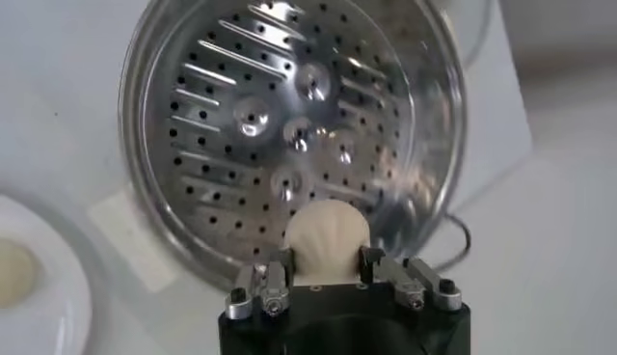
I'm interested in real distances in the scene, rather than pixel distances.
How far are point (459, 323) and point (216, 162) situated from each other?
0.23 meters

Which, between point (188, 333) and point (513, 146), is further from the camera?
point (513, 146)

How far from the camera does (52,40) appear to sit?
13.99 inches

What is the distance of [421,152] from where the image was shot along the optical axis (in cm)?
32.8

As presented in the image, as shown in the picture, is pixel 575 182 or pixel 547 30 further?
pixel 547 30

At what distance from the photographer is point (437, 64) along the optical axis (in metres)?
0.30

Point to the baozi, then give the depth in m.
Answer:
[326,239], 0.229 m

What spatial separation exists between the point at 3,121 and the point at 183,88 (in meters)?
0.24

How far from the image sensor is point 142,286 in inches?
17.08

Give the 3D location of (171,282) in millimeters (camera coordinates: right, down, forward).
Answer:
(-199, 142, 448)

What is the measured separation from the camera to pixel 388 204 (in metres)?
0.33

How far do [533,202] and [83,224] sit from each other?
0.69m

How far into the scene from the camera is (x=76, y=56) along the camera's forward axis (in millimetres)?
366

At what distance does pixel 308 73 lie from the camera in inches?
12.41

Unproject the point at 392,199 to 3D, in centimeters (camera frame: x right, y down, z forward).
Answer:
(8.4, 1.9, 33.3)

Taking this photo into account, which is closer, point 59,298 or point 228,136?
point 228,136

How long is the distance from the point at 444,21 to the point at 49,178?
46.0cm

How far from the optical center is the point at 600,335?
1.249 feet
